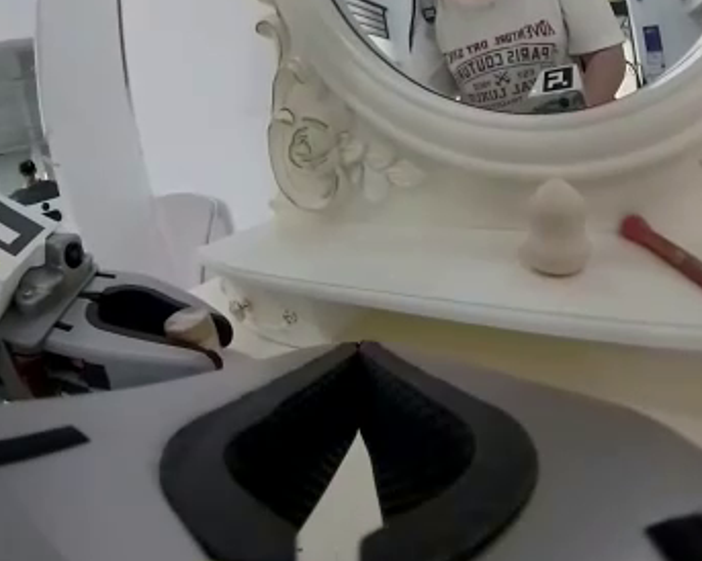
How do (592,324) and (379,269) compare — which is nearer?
(592,324)

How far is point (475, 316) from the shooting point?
0.576ft

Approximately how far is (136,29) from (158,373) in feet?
3.162

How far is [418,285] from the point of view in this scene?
8.25 inches

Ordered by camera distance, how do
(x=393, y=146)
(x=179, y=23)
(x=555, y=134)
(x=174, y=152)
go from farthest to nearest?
(x=174, y=152), (x=179, y=23), (x=393, y=146), (x=555, y=134)

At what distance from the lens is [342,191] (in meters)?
0.334

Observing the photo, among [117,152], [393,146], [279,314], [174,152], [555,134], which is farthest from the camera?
[117,152]

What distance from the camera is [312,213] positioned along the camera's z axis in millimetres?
378

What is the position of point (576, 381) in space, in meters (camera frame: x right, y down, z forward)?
(0.173, 0.089, 0.217)

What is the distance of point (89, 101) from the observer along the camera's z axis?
645 mm

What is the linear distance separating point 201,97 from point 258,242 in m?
0.349

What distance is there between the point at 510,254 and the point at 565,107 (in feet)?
0.398

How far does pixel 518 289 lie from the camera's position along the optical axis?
0.577ft

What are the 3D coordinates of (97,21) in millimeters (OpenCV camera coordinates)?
(-808, -722, 568)

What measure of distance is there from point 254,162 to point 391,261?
316 millimetres

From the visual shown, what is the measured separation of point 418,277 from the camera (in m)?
0.220

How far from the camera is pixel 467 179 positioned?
24.8 cm

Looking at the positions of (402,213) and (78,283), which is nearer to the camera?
(78,283)

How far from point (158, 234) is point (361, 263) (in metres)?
0.928

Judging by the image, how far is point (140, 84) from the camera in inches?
25.92

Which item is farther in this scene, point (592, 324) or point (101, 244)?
point (101, 244)

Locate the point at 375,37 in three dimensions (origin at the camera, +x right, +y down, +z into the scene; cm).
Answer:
(2.4, -24.1, 24.7)

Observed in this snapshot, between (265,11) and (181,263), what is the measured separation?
2.549 ft
